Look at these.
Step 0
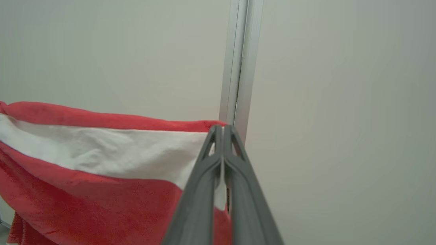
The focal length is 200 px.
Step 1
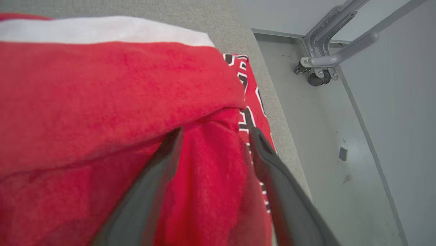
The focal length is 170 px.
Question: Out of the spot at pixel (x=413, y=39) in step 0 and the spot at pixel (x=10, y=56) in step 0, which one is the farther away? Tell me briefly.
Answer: It would be the spot at pixel (x=10, y=56) in step 0.

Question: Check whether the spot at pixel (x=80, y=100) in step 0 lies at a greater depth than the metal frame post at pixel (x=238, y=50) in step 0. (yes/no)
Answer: Yes.

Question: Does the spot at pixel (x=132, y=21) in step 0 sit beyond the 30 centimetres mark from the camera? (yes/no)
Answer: Yes.

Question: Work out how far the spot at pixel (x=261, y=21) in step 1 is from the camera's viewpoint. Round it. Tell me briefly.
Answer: Estimated at 61 centimetres.

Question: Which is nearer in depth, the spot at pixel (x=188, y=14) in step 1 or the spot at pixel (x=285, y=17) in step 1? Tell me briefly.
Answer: Closer: the spot at pixel (x=188, y=14) in step 1

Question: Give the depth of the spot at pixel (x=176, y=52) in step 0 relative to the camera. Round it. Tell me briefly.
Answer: I'd estimate 48 centimetres.

